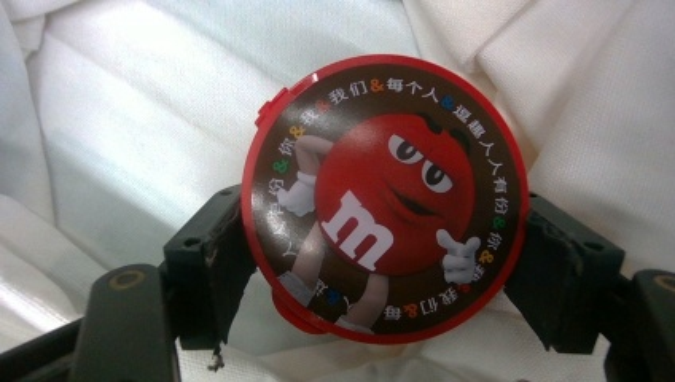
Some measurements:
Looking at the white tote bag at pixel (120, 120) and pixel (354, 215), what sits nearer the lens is pixel (354, 215).
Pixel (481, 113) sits 8.2 cm from the camera.
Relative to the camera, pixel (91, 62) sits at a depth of 14.4 cm.
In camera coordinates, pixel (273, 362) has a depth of 14.2 cm.
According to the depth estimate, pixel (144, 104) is 14.5 cm from the camera.
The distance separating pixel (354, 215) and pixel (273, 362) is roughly 9.4 cm.
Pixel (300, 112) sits 8.2 cm from the camera.
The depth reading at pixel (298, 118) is 8.2 cm.
